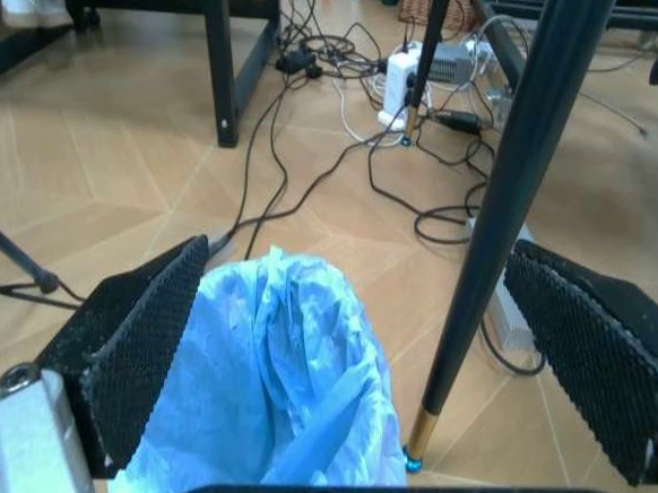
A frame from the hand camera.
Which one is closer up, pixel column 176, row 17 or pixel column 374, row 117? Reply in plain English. Pixel column 374, row 117, I think.
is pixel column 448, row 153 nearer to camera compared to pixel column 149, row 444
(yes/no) no
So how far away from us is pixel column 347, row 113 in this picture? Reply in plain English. Roughly 1.23 m.
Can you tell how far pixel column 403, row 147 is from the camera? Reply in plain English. Maybe 1.11 m.
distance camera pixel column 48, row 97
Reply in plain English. Looks like 1.23 m.
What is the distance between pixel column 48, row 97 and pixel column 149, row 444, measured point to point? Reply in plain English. About 1.32 m, straight-line.
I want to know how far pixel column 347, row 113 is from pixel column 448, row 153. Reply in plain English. Approximately 0.35 m.
